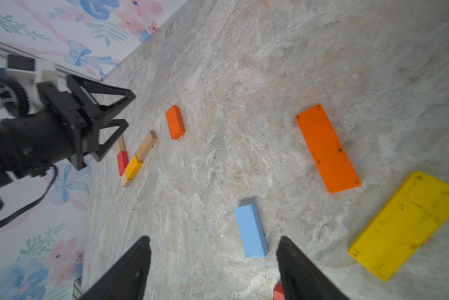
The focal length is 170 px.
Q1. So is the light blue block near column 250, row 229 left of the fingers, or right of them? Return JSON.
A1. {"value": "right"}

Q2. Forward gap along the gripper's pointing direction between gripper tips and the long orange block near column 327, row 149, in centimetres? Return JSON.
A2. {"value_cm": 10.2}

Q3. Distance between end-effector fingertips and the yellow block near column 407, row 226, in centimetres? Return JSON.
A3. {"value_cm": 16.9}

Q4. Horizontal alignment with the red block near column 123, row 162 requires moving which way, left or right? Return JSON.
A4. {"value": "left"}

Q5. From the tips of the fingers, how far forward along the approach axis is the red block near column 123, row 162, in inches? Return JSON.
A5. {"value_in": 12.8}

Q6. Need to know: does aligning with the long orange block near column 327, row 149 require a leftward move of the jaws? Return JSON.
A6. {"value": false}

